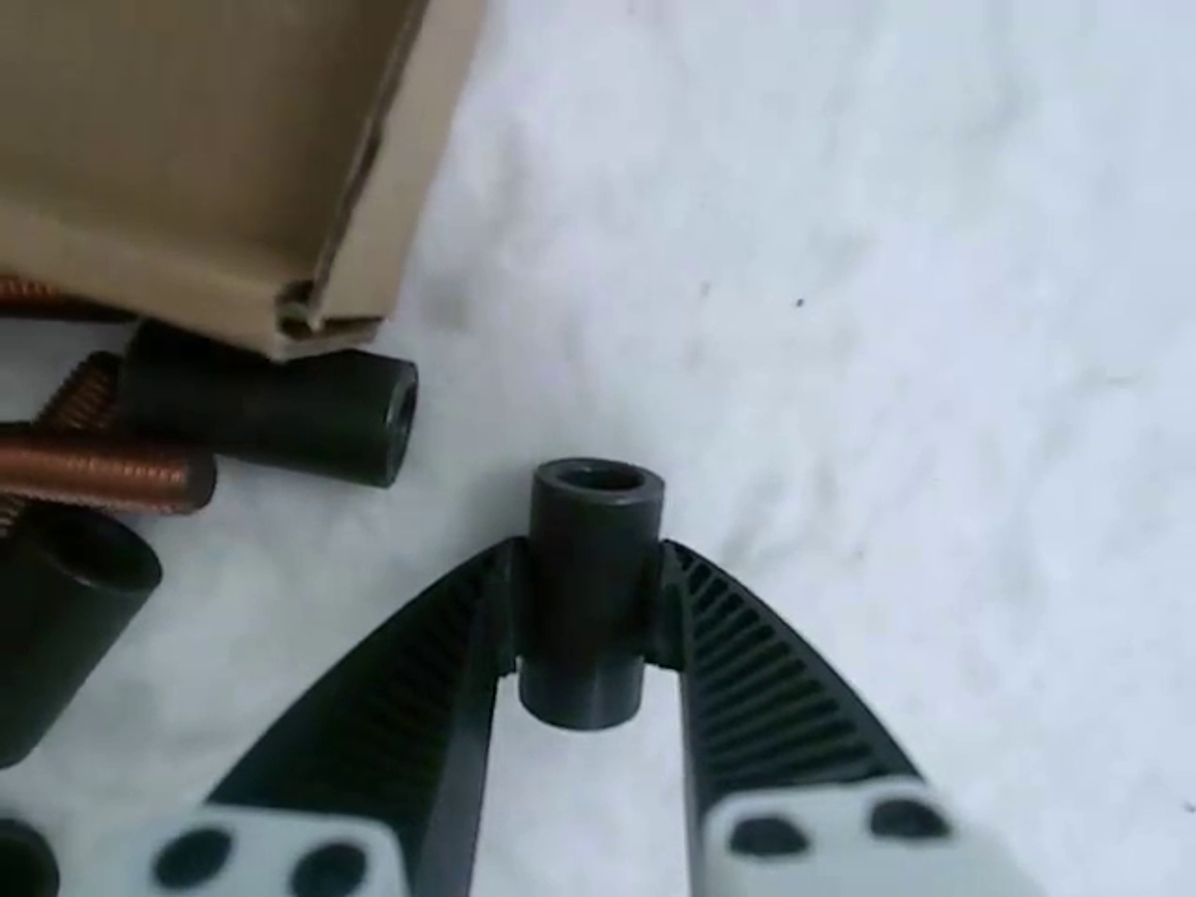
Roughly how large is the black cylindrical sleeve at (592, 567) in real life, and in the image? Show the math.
Actual size: about 3.8 cm
Edges: (579, 730), (602, 460)
Apparent size = sqrt((602 - 579)^2 + (730 - 460)^2) = 271 px
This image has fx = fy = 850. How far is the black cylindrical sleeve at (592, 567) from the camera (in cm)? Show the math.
Distance = focal length * actual size / apparent size = 850 * 3.8 / 271 = 11.9 cm
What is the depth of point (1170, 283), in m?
0.13
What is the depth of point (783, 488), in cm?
13.1
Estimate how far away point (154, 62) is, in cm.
11.7
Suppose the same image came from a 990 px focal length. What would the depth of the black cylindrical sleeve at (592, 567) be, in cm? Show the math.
Distance = focal length * actual size / apparent size = 990 * 3.8 / 271 = 13.9 cm
